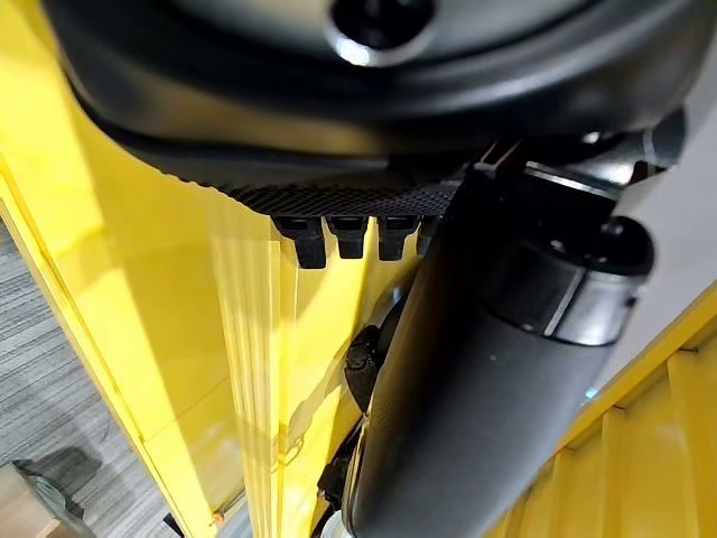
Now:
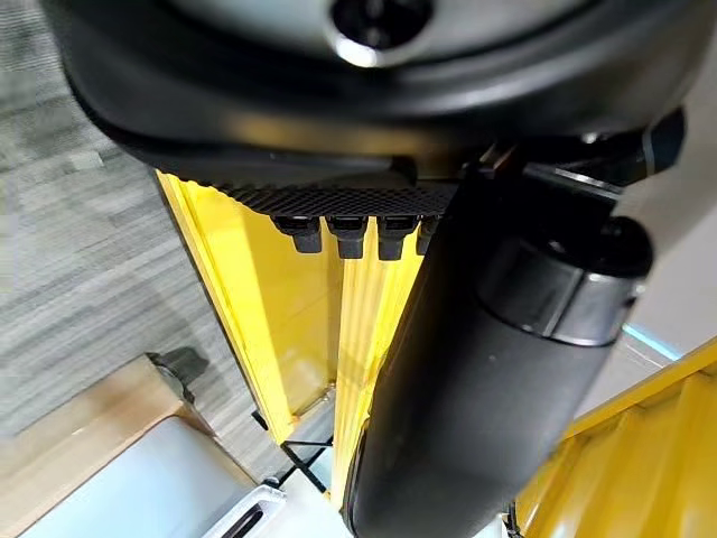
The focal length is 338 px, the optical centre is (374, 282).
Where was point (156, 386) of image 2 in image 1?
[23, 503]
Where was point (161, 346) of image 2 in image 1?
[35, 450]
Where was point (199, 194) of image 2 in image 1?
[77, 259]
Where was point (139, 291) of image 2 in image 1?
[2, 383]
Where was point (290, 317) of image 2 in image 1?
[204, 393]
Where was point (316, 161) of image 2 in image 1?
on the gripper
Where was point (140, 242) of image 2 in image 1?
[4, 322]
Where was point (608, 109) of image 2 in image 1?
on the gripper
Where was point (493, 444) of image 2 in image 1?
on the gripper
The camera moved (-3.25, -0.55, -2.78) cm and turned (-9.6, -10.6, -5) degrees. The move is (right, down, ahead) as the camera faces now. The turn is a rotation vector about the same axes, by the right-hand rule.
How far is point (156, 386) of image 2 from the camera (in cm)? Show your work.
In image 1: (23, 503)
Lens distortion: too large to triangulate
Depth by eye: about 82.1 cm
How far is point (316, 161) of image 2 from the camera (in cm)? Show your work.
In image 1: it moves with the camera, so can't triangulate
Depth by eye: about 5.2 cm
